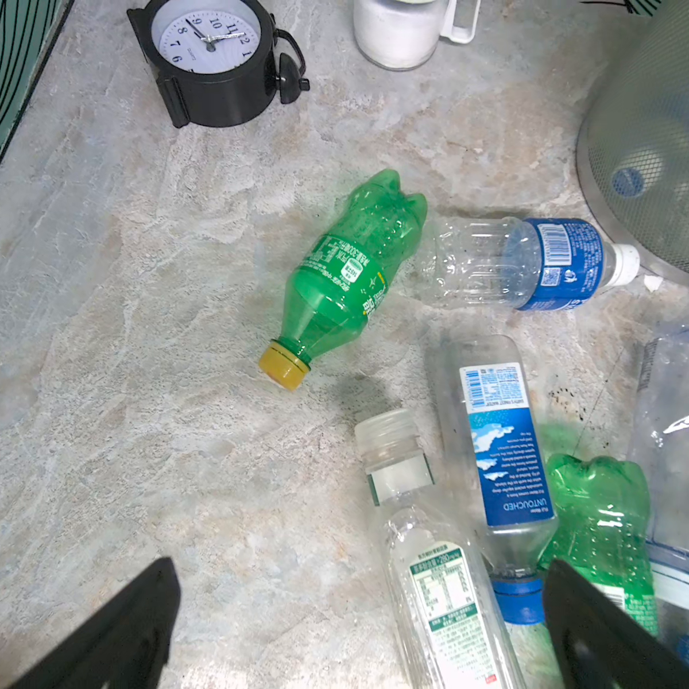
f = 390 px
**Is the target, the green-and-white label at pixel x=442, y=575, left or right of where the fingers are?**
right

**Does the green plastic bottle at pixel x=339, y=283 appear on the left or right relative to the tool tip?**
left

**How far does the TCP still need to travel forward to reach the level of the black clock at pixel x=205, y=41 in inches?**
12.9 in

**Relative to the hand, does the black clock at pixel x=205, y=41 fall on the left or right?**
left

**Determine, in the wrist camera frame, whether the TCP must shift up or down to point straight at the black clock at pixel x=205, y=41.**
up

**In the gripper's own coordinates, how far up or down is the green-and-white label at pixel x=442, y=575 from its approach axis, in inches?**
down: 4.1 in

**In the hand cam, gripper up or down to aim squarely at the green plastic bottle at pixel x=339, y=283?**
up

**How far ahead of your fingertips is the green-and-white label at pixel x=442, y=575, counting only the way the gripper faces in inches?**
2.9 in

